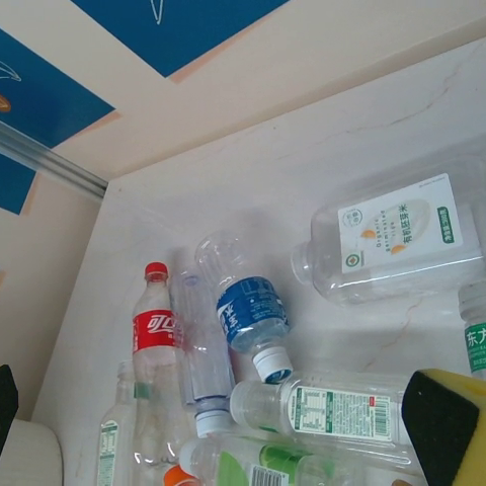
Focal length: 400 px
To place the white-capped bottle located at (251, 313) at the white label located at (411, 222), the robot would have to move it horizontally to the right in the image.
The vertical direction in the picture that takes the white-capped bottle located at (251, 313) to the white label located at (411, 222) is up.
